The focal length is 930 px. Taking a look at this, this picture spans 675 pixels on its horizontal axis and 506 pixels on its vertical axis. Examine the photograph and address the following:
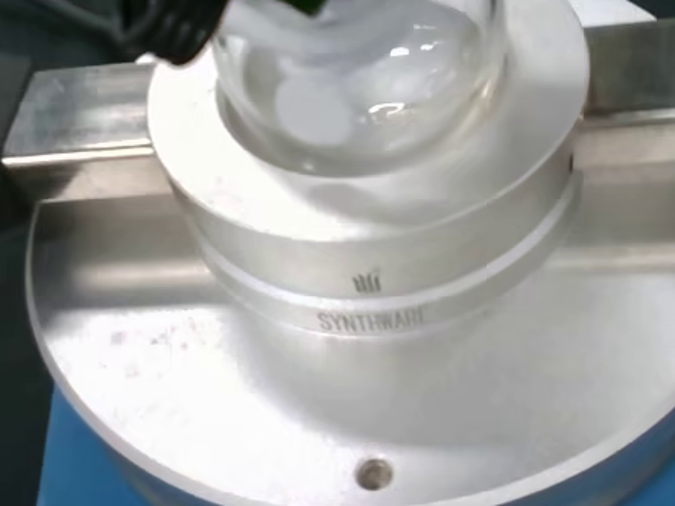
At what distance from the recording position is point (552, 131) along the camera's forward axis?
14.6 centimetres

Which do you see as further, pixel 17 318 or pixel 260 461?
pixel 17 318

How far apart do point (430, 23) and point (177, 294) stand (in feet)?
0.224

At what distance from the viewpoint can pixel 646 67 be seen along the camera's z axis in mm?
156

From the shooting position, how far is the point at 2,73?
0.180m

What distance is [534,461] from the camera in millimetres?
140

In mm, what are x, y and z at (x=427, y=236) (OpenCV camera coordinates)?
(14, -3, 142)

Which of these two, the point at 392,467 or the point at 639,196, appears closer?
the point at 392,467

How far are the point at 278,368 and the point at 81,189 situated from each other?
0.050 metres

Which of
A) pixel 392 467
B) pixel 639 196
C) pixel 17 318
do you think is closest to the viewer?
pixel 392 467

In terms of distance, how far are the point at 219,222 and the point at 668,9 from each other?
24.0 cm

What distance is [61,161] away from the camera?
16.7 cm

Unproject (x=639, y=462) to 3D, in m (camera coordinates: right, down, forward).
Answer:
(0.050, 0.035, 0.151)

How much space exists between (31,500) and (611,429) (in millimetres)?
165

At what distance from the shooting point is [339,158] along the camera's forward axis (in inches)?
5.82

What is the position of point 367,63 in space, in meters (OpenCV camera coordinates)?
(0.004, -0.028, 0.138)

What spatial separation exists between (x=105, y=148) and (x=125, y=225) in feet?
0.069

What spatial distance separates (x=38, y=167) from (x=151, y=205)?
0.072ft

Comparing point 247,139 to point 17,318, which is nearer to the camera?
point 247,139

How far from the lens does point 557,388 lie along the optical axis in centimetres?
14.7

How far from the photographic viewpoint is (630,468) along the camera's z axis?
0.149 m

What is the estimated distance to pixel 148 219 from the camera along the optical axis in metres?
0.182

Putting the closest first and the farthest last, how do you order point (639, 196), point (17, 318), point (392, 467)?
1. point (392, 467)
2. point (639, 196)
3. point (17, 318)
